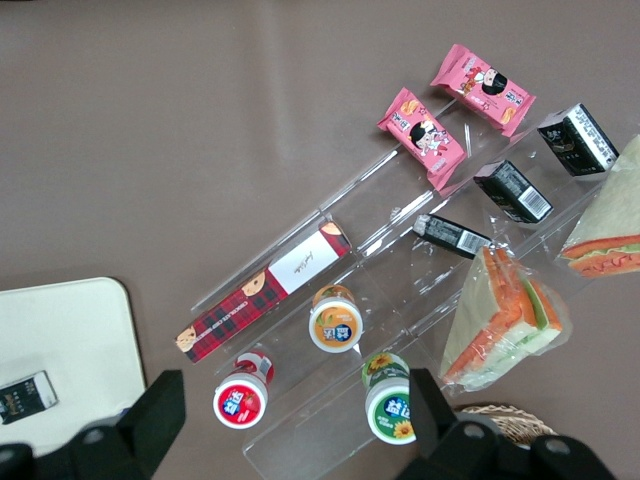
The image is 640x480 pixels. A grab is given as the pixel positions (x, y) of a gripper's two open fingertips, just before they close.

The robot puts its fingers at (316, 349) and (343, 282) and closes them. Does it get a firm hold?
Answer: Yes

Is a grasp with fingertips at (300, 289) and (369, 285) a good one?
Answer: No

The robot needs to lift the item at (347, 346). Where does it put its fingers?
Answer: [[302, 320], [370, 317]]

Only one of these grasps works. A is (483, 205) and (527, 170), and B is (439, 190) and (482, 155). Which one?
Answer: A

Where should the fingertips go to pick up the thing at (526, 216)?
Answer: [[491, 217], [533, 175]]

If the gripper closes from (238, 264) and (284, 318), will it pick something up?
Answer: Yes

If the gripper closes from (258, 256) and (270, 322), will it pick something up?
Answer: Yes

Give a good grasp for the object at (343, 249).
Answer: [[250, 268], [281, 308]]

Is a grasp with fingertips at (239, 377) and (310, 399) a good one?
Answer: No

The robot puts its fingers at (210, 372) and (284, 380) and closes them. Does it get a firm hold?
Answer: Yes

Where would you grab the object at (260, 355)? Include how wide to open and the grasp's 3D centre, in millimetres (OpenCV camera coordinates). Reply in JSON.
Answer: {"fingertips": [[214, 376], [276, 404]], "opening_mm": 77, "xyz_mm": [-88, 167, 428]}

